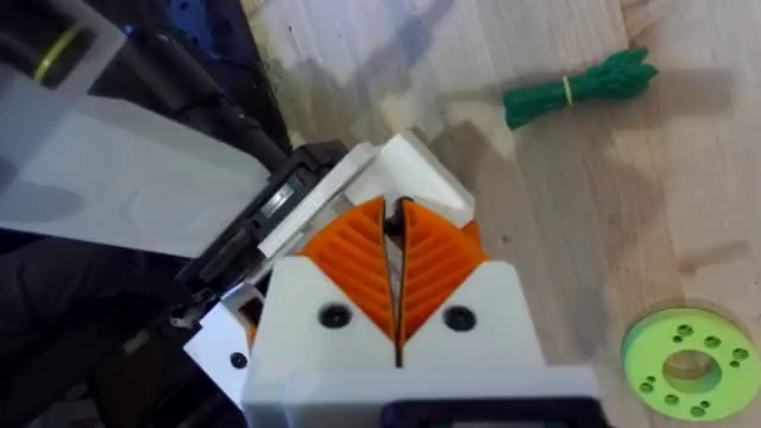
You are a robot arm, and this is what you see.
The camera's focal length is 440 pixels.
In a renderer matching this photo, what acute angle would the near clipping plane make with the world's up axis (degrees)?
65 deg
